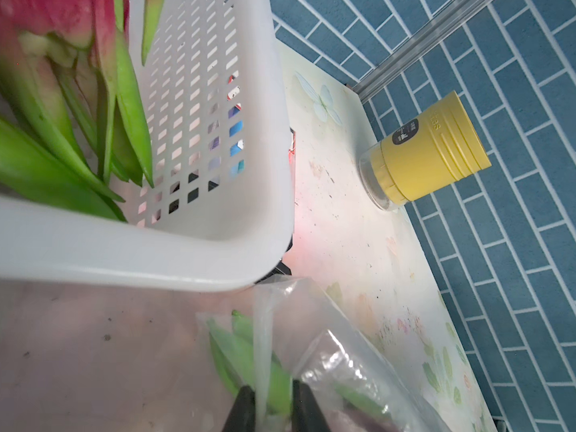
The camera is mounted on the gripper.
* **the point at (x=467, y=166) observed depth:** 0.380 m
* **point-to-point distance the point at (x=344, y=167)–the point at (x=130, y=158):** 0.338 m
* **camera-to-point at (x=57, y=362) distance:** 0.112 m
* **farther one between the point at (x=344, y=167) and the point at (x=118, y=41):** the point at (x=344, y=167)
* **depth separation the point at (x=73, y=166) to the point at (x=130, y=158):** 0.040 m
* **3D dist the point at (x=57, y=362) to the point at (x=73, y=166):** 0.084 m
